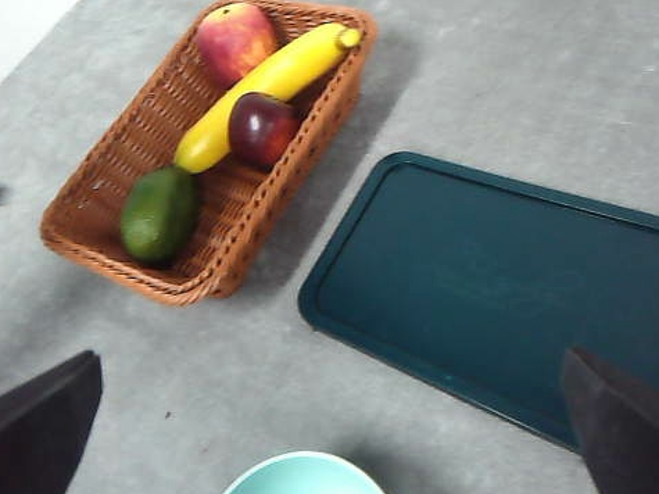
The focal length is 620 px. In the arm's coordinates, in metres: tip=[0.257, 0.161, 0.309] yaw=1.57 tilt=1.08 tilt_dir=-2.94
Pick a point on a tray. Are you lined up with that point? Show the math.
Tray: pixel (530, 292)
Going straight down, the gripper lands: below the picture
Offset right in the picture: about 0.040 m
Offset up in the picture: about 0.166 m
Picture right, in the arm's axes = (cos(yaw), sin(yaw)) = (cos(1.57), sin(1.57)) = (0.001, 1.000)
Picture up, in the arm's axes = (-sin(yaw), cos(yaw)) = (-1.000, 0.001)
Move = offset right * picture right + offset up * picture up = 0.040 * (0.001, 1.000) + 0.166 * (-1.000, 0.001) = (-0.166, 0.040) m
Goal = tip + move = (0.257, 0.161) + (-0.166, 0.040) = (0.091, 0.201) m
Distance to move = sqrt((-0.166)^2 + 0.040^2) = 0.171 m
Lined up (within 0.02 m)? 0.171 >= 0.02, so no
